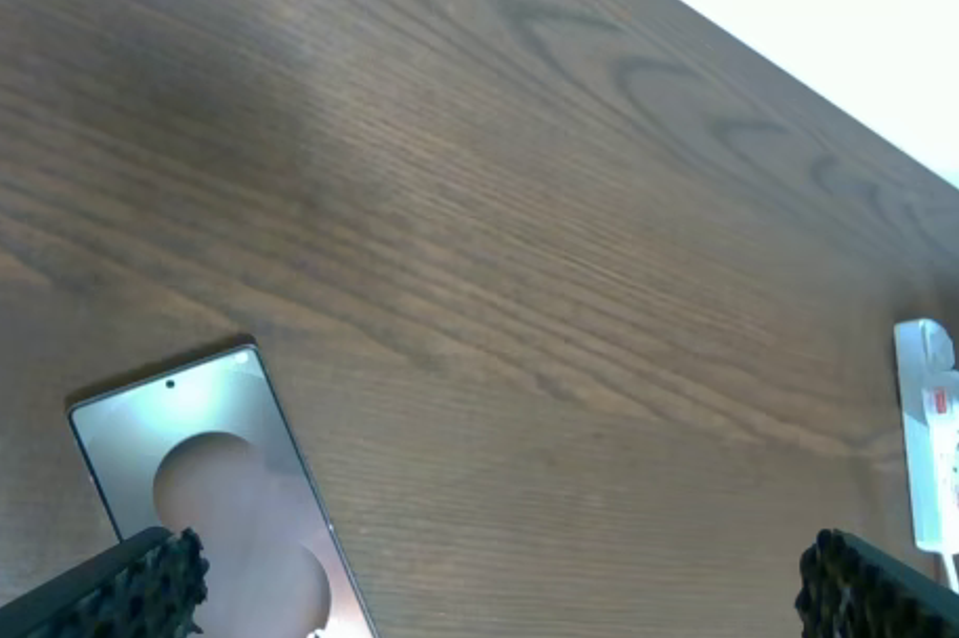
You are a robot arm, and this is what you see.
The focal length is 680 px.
end effector tip to the phone distance	0.221 meters.
